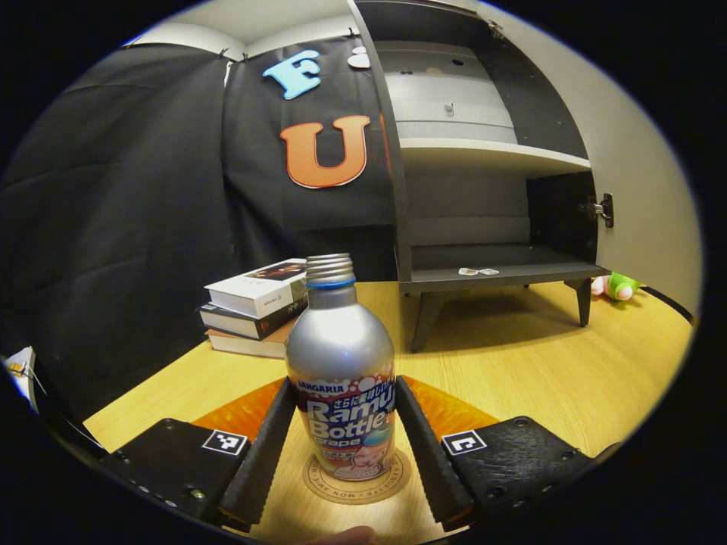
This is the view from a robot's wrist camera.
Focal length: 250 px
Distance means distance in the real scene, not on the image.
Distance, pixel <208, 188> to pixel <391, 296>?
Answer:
approx. 27.8 inches
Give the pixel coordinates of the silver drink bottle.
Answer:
<340, 378>
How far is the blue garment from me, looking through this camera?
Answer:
This image doesn't seem to have a blue garment in it.
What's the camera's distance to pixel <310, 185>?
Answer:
approx. 27.1 inches
